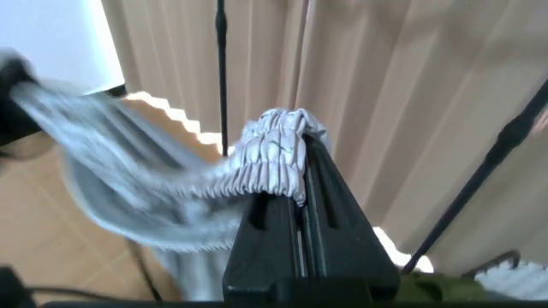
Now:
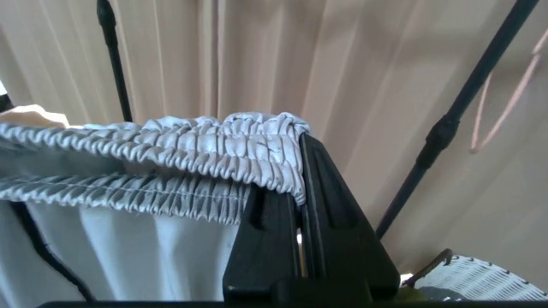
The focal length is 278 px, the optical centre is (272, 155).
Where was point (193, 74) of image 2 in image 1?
[277, 71]
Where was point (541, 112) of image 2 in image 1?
out of view
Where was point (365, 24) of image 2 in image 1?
[446, 29]
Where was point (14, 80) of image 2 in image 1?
[129, 73]
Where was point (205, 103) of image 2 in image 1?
[284, 97]
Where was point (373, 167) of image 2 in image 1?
[442, 168]
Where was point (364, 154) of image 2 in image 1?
[433, 155]
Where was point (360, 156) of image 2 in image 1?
[428, 157]
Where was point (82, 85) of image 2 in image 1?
[182, 77]
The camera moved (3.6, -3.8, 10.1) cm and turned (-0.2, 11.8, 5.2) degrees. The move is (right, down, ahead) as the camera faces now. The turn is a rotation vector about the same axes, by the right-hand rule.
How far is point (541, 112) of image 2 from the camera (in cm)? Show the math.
Same point in image 1: out of view, so can't triangulate
Depth ≈ 64.2 cm
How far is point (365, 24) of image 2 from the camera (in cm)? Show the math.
Same point in image 1: (446, 29)
Lens distortion: small
With the camera's turn undone = (446, 29) rotated by (0.2, -11.8, -5.2) degrees = (364, 28)
Parallax in y = 28 − 24 = 4 px, too small to triangulate
Depth ≈ 61.8 cm
